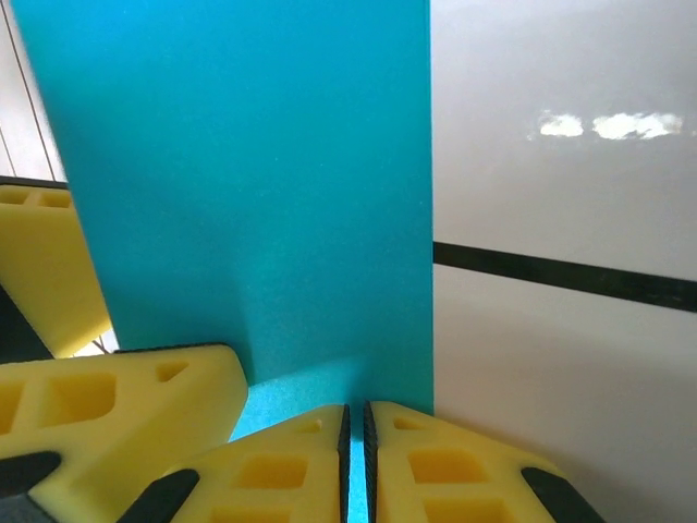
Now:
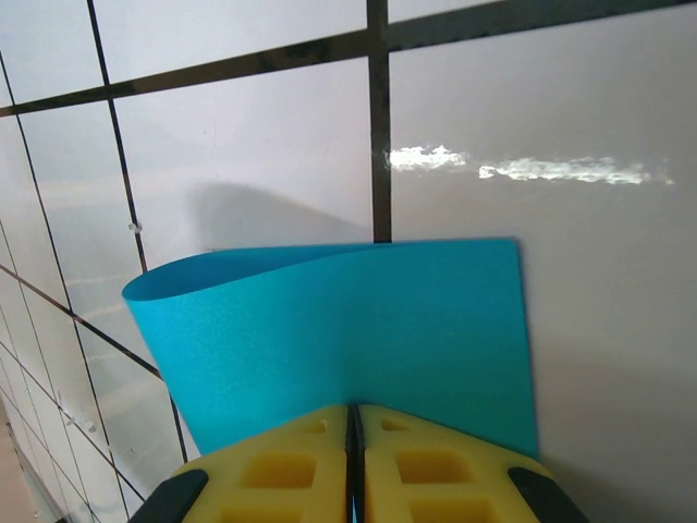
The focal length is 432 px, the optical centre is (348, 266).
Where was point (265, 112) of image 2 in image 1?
out of view
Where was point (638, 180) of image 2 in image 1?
out of view
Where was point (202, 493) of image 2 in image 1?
on the gripper
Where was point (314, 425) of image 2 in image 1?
on the gripper
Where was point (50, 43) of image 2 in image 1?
out of view
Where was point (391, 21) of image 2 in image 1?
out of view
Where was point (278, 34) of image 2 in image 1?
out of view
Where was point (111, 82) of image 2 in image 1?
out of view
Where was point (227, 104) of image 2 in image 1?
out of view
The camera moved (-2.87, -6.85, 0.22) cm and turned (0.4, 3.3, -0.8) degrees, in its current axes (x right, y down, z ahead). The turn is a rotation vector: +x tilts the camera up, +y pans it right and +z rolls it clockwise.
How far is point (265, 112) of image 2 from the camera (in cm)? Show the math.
Match in image 1: out of view, so can't triangulate
Depth ≈ 8.6 cm
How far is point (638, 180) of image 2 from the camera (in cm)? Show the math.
Match in image 1: out of view, so can't triangulate
Depth ≈ 4.9 cm
